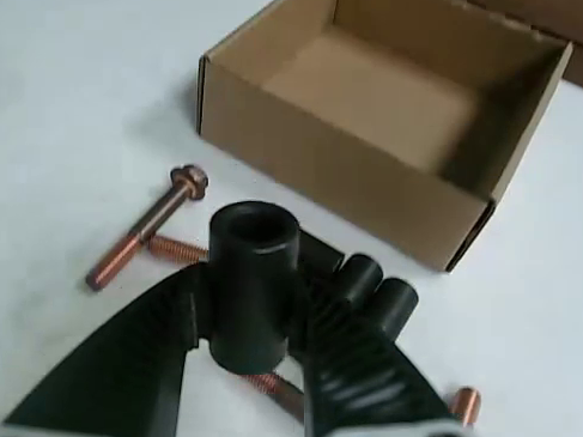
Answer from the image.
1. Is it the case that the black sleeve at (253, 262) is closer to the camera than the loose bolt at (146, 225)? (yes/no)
yes
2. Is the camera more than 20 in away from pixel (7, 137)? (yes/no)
no
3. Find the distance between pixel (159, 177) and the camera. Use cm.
Roughly 27.6 cm.
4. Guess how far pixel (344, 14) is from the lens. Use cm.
It's about 38.6 cm away.
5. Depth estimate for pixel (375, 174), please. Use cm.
Its depth is about 25.2 cm.
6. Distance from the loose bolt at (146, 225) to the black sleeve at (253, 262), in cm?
approx 14.4 cm
